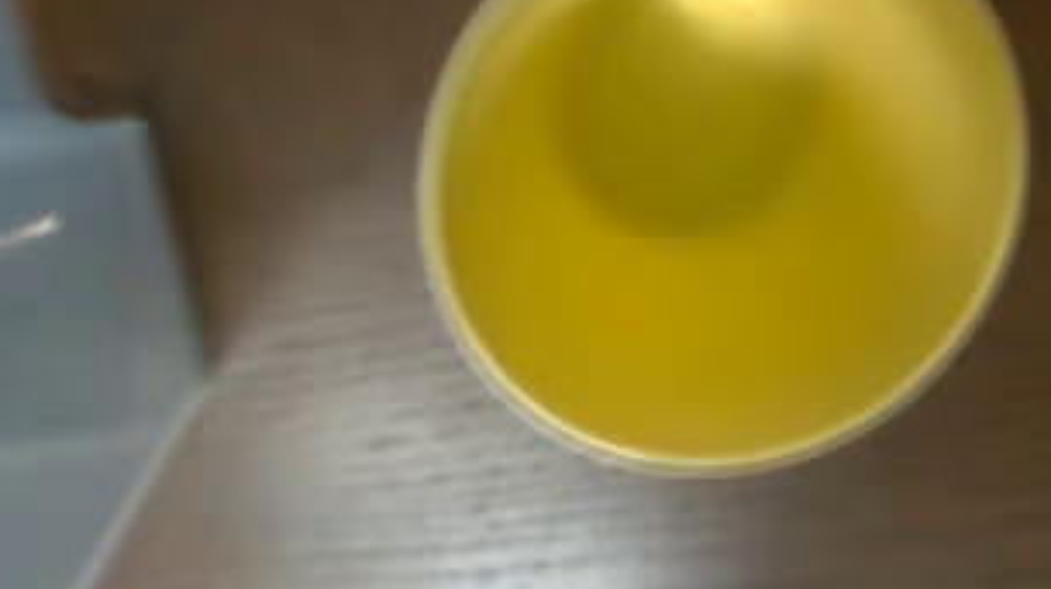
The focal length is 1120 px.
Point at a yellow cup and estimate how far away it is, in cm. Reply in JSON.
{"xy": [721, 146], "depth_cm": 21.9}
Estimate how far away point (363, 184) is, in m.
0.231
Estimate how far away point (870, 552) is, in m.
0.254
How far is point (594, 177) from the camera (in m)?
0.222
